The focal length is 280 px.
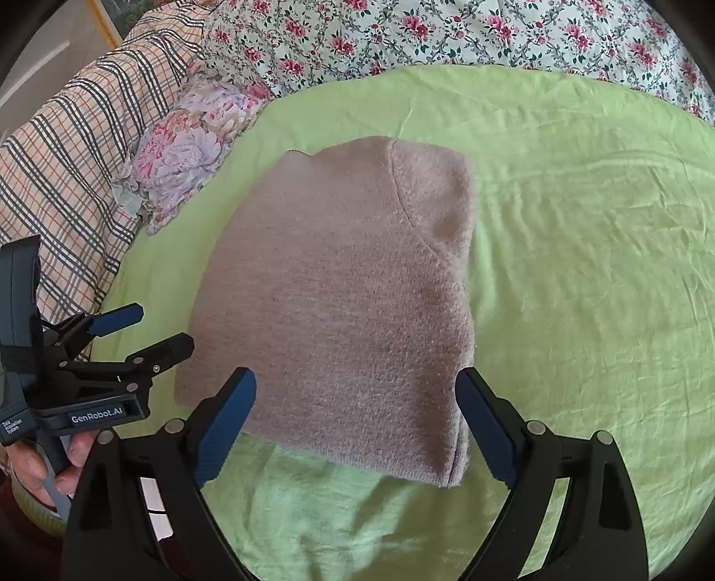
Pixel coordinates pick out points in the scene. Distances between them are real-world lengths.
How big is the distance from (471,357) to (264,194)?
0.23 metres

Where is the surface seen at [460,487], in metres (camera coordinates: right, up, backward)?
(0.061, -0.111, -0.123)

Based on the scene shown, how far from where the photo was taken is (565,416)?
11.5 centimetres

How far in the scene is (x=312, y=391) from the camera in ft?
0.50

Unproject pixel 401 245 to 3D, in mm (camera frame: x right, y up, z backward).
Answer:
(30, 33, -177)

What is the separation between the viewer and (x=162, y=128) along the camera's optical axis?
45.6cm

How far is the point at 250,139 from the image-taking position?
48.9 centimetres

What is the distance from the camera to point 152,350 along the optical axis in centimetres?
13.7

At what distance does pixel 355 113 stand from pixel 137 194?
1.789 feet

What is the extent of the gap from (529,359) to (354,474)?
0.14 m

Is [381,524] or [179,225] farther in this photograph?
[179,225]

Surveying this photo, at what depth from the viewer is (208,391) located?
0.591ft

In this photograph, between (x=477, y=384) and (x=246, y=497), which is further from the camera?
(x=246, y=497)

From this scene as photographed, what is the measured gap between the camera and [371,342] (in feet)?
0.51

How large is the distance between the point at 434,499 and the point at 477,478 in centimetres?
2.9

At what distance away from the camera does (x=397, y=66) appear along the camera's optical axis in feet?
1.24

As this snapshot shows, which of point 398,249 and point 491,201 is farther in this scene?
point 491,201
